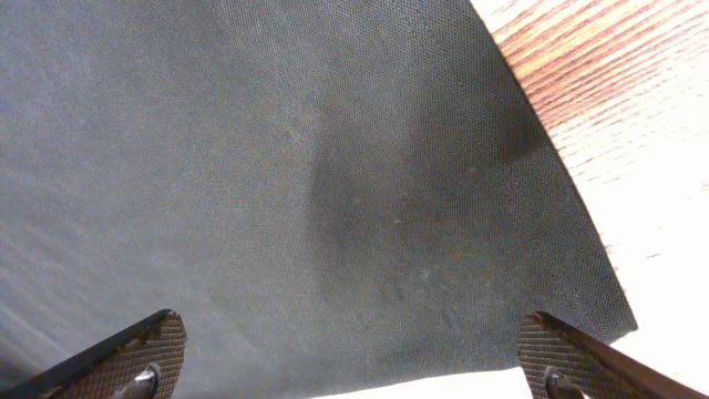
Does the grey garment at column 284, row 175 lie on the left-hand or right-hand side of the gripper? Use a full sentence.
With the gripper as reference, the grey garment at column 284, row 175 sits to the left.
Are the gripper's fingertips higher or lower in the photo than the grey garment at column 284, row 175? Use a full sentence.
In the photo, the gripper's fingertips appear lower than the grey garment at column 284, row 175.
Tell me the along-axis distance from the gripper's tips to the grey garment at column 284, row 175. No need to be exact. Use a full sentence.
Only counting the approach direction, the grey garment at column 284, row 175 is forward of the fingertip plane by 0.08 meters.
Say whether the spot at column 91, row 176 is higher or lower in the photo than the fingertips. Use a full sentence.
The spot at column 91, row 176 is higher in the photo.
